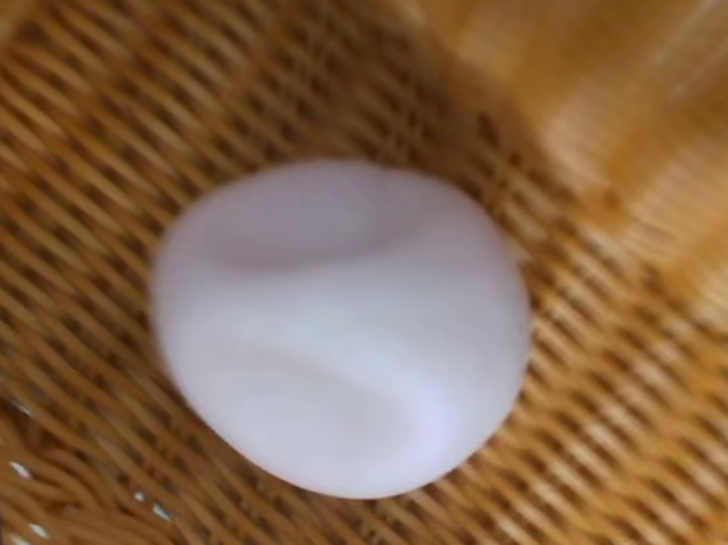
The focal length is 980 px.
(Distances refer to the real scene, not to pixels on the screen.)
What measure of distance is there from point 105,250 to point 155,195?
0.017m

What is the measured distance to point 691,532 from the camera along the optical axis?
0.219 meters

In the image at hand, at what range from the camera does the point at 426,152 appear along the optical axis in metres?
0.214

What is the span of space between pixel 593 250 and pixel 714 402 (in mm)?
42

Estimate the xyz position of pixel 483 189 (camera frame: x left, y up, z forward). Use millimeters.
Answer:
(-26, 18, 214)

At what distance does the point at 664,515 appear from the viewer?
219 mm

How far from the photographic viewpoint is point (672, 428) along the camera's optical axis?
21.8 cm

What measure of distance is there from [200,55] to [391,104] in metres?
0.042

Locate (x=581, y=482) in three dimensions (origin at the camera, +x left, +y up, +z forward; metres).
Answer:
(-0.048, -0.047, 0.219)

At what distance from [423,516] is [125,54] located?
121 millimetres

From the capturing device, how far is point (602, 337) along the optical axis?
216 mm

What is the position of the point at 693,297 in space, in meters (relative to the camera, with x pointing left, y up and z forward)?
(-0.070, -0.005, 0.213)

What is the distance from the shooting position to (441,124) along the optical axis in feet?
0.700

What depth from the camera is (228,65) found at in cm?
21.3

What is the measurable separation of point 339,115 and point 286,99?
0.039ft

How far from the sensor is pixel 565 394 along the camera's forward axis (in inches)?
8.54

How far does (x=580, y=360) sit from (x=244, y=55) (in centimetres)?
9.8

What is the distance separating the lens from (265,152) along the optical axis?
0.703 ft
